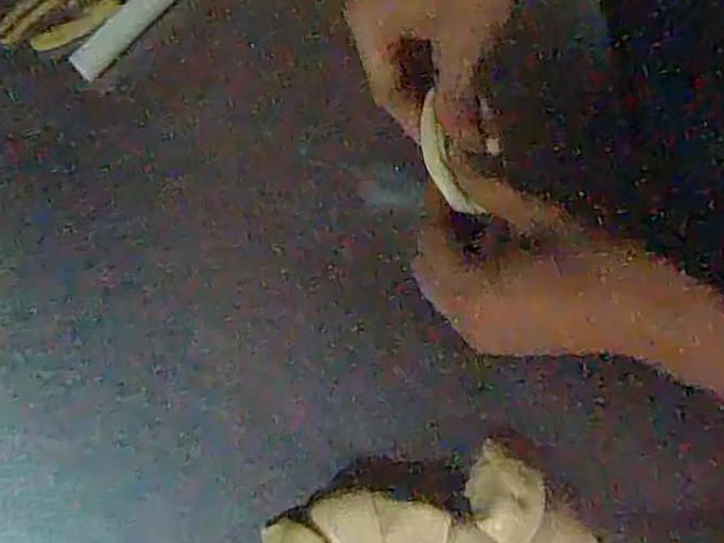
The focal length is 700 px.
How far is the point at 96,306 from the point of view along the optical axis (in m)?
0.46

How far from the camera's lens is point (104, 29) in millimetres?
498

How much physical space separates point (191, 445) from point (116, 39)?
0.29m

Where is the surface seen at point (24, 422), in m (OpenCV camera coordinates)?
(-0.215, 0.095, 0.446)

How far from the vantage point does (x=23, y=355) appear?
45.1cm

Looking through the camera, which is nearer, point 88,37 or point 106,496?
point 106,496

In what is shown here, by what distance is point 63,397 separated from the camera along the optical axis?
0.45 m

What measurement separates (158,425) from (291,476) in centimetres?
9.1

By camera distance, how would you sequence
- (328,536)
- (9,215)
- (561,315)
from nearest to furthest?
(561,315) → (328,536) → (9,215)

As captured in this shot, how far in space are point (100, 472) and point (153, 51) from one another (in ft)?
0.96

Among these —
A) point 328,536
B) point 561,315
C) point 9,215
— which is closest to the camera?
point 561,315

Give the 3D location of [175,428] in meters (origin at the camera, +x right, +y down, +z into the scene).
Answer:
(-0.119, 0.098, 0.449)

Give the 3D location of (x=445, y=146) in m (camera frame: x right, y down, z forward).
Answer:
(0.044, -0.066, 0.367)

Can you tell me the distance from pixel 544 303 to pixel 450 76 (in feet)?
0.41

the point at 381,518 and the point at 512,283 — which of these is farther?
the point at 381,518

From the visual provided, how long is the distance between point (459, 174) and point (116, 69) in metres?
0.28

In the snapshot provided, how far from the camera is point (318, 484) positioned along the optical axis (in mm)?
435

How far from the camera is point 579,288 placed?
13.81 inches

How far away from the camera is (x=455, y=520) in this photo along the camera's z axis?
1.382 ft

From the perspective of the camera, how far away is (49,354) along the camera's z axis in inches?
17.89

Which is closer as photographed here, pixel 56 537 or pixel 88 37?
pixel 56 537

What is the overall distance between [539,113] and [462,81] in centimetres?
4.3

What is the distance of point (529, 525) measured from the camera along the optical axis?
1.376 ft
